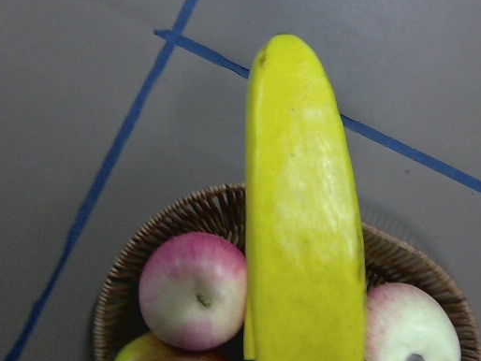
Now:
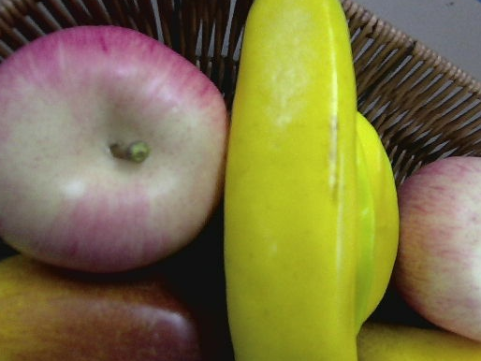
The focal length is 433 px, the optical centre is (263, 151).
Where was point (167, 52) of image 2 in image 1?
[220, 251]
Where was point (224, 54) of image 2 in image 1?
hidden
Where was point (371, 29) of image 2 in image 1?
hidden
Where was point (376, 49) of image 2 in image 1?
hidden
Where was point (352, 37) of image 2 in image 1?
hidden
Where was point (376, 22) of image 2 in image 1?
hidden
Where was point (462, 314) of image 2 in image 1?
out of view
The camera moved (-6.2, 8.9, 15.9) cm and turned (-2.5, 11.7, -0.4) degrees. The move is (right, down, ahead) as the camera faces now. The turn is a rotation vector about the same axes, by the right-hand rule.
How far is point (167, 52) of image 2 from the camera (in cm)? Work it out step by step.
Same point in image 1: (220, 251)
Lens distortion: small
With the camera's turn undone = (220, 251) rotated by (2.5, -11.7, 0.4) degrees = (128, 234)
Parallax in y = 234 - 52 = 182 px
Pixels from centre = 234 - 151 = 83 px
Depth = (focal length * move down - pixels from centre * move ahead) / parallax = (433 * 8.9 - 83 * 15.9) / 182 = (3853.7 - 1319.7) / 182 = 2534 / 182 = 13.9 cm
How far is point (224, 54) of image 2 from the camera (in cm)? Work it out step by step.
Same point in image 1: hidden, so can't triangulate
Depth by eye: about 20.2 cm
